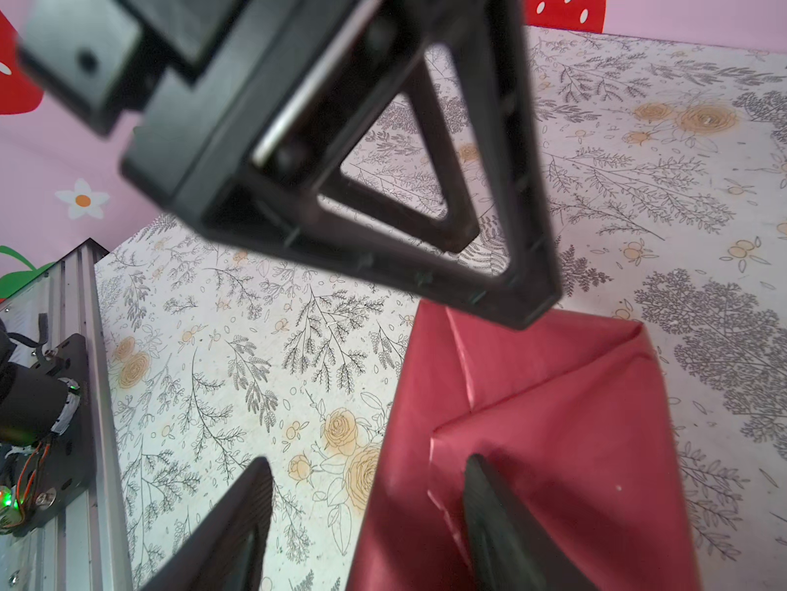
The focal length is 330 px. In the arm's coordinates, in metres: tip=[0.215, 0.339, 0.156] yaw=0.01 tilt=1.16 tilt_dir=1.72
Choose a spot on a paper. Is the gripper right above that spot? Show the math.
Paper: pixel (565, 435)
Spot straight below the gripper: (371, 480)
Error right in the image ~ 0.057 m
Error up in the image ~ 0.008 m
Image right, in the arm's axes = (cos(yaw), sin(yaw)) = (cos(0.01), sin(0.01)) = (1.000, 0.010)
Image up, in the arm's axes = (-sin(yaw), cos(yaw)) = (-0.010, 1.000)
Move = error right * image right + error up * image up = 0.057 * (1.000, 0.010) + 0.008 * (-0.010, 1.000) = (0.057, 0.009) m
New position = tip + move = (0.215, 0.339) + (0.057, 0.009) = (0.272, 0.348) m
Length of the move = sqrt(0.057**2 + 0.009**2) = 0.058 m
Lined up (within 0.02 m)? 0.058 >= 0.02, so no
